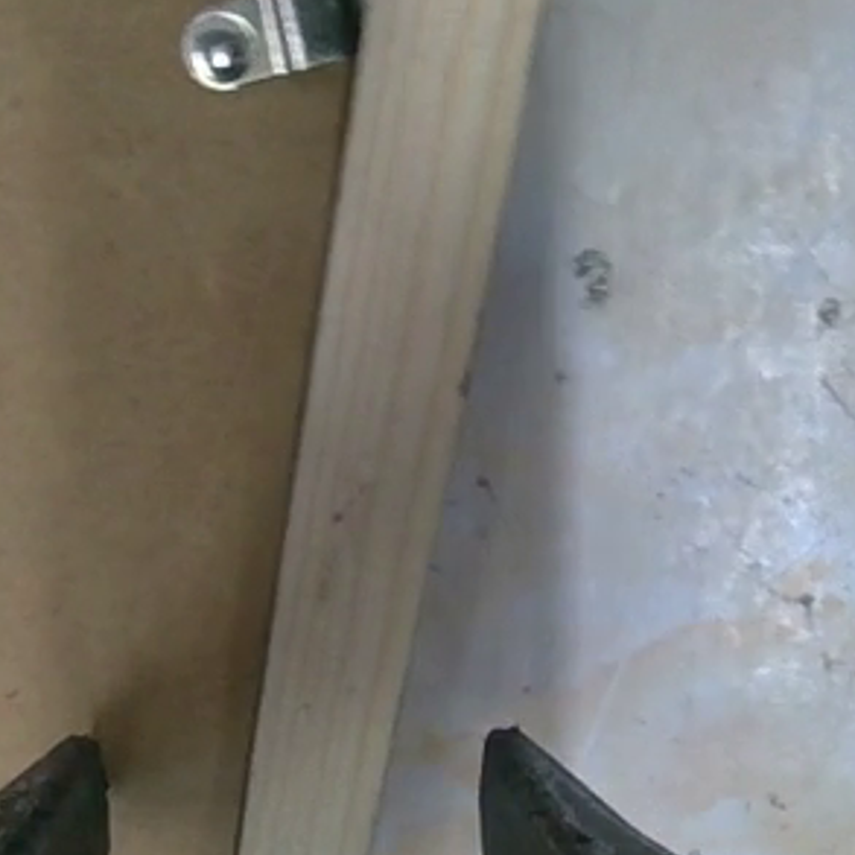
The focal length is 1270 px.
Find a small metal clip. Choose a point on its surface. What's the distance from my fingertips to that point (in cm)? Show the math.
Where the fingertips would meet: at (294, 760), depth ≈ 14.9 cm
Small metal clip: at (278, 30), depth ≈ 12.3 cm
Ahead = object depth - fingertip depth = 12.3 - 14.9 = -2.6 cm
Right of the fingertips ≈ -0.1 cm
Down from the fingertips ≈ -7.5 cm
Total distance = √(ahead² + right² + down²) = √((-2.6)² + (-0.1)² + (-7.5)²) = 7.9 cm
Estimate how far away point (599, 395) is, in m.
0.140
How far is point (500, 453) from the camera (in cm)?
14.4
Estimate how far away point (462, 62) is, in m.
0.123
